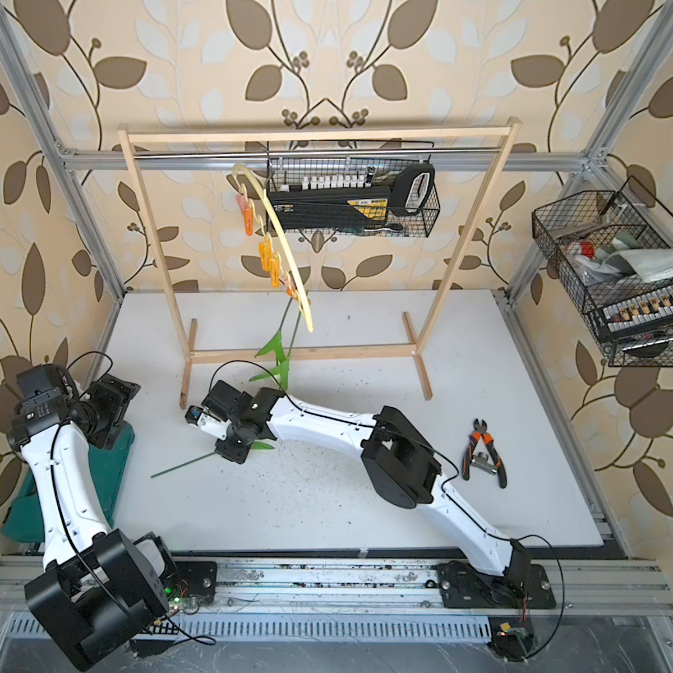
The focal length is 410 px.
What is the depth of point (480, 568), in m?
0.65
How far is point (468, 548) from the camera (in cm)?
63.7
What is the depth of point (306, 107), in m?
0.86
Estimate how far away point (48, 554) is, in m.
0.41
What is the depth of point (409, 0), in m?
0.72
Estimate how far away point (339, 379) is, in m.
1.03
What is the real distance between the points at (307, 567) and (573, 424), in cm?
73.6
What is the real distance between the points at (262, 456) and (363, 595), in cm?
32.5
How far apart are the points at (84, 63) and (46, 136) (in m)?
0.18
